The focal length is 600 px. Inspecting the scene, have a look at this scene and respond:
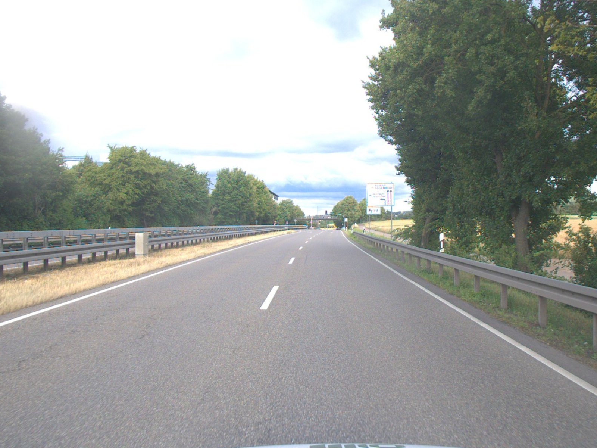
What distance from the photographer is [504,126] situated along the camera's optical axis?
680 inches

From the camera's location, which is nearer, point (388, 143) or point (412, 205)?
point (388, 143)

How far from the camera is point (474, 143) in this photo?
1992 cm

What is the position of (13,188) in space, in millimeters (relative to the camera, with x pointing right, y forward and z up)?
(-17934, 38839, 2118)

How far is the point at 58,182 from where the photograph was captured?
47479 millimetres

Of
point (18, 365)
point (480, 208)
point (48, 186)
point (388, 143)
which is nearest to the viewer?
point (18, 365)

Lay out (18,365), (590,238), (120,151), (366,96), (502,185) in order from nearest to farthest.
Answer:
(18,365) < (590,238) < (502,185) < (366,96) < (120,151)

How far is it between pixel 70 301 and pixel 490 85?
1133cm

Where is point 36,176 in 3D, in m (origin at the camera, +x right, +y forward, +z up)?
(-16.85, 39.60, 2.92)

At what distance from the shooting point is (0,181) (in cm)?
3649

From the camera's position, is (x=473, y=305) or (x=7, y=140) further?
(x=7, y=140)

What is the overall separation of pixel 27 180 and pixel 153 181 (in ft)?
99.2

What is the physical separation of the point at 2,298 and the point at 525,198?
13335 mm

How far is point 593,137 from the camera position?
51.0 feet

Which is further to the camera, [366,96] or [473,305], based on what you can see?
[366,96]

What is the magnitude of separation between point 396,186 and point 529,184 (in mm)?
36700

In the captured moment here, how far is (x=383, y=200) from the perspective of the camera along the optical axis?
177 ft

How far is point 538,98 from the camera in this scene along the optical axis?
59.8ft

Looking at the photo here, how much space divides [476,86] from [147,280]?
33.4ft

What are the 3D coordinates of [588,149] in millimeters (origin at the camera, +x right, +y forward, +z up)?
(7686, 15641, 1890)

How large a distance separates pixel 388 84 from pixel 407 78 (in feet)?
6.79

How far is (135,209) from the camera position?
6863 cm

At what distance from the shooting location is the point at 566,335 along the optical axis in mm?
8937
